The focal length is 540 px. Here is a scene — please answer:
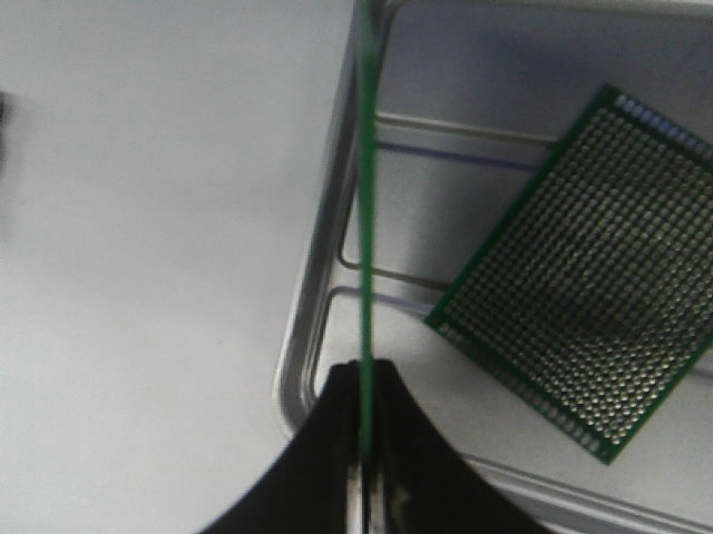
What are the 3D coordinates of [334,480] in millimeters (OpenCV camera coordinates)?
(-3, 30, 73)

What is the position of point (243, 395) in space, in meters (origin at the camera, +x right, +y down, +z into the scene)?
(-0.037, 0.044, 0.170)

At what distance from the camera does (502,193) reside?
0.496 feet

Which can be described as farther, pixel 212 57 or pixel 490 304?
pixel 212 57

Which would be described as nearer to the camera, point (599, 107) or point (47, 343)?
point (599, 107)

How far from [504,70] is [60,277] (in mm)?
158

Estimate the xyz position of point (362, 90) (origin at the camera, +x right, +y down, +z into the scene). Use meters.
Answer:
(0.001, -0.048, 0.161)

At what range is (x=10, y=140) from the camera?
19.5 centimetres

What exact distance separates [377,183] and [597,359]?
0.077 meters

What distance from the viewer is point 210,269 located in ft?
0.573

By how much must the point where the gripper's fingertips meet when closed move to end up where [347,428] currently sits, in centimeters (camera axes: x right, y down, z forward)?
(-0.3, -0.4, -3.1)

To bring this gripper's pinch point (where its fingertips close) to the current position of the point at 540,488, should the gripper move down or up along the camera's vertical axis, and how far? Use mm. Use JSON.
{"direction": "down", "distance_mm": 30}

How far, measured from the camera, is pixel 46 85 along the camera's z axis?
0.192 meters

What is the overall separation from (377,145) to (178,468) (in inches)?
4.69

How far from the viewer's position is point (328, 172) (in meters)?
0.163

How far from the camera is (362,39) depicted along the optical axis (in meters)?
0.161

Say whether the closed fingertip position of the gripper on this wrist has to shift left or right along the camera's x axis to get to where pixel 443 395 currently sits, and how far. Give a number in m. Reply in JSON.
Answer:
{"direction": "right", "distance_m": 0.023}

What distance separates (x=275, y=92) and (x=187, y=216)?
49 millimetres

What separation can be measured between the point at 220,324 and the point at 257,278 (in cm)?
1.9

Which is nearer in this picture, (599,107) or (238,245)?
(599,107)

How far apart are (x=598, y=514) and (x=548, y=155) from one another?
95 millimetres

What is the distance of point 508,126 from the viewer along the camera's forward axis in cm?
15.1

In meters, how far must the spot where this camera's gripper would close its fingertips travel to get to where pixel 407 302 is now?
0.046

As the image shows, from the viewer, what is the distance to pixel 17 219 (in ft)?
0.633

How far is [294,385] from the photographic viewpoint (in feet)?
0.541
